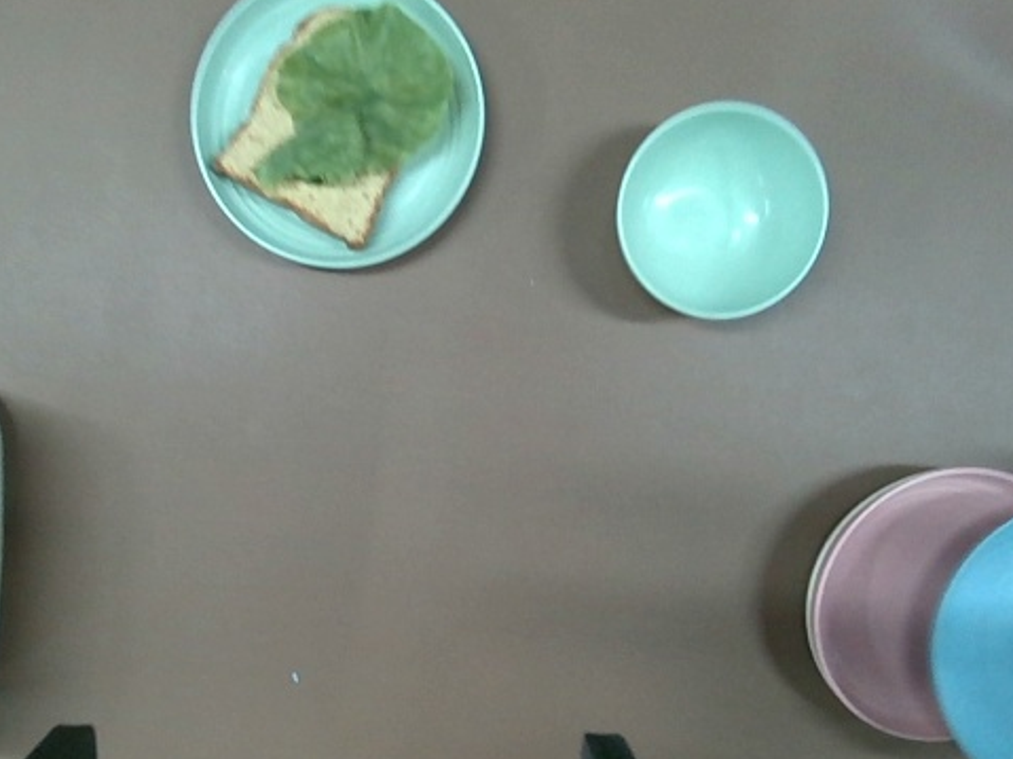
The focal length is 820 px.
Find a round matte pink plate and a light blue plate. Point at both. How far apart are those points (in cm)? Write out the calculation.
Round matte pink plate: at (885, 565), depth ≈ 57.4 cm
Light blue plate: at (254, 30), depth ≈ 55.5 cm
Gap across the image ≈ 57.4 cm
Depth gap = 57.4 - 55.5 = 1.9 cm
Distance = √(gap across the image² + depth gap²) = √(57.4² + 1.9²) = 57.4 cm
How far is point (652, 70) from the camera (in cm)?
56.1
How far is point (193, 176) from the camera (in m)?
0.578
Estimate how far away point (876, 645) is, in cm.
57.7
